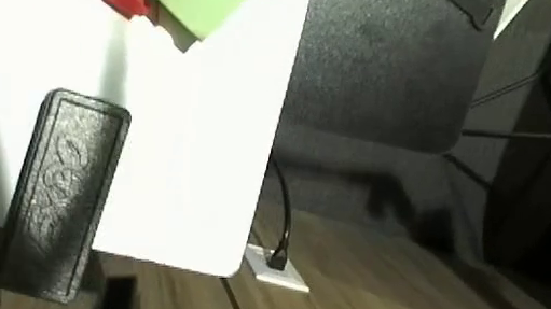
**How wide is the black eraser seen at (65, 199), for grasping purposes?**
2.1 in.

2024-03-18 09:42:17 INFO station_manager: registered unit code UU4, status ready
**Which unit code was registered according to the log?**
The registered unit code was UU4.

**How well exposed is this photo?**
It's uneven, with the white surface overexposed and the right side quite dark.

**I'd like the distance from the camera to the white panel seen at (197, 188).**
20.0 in.

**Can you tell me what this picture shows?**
It shows a tilted close-up of a bright white board with a dark embossed block on it, beside a dark grey panel, a black cable and a wood-grain surface.

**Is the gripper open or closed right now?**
I can't tell, because the gripper's jaws aren't clearly visible.

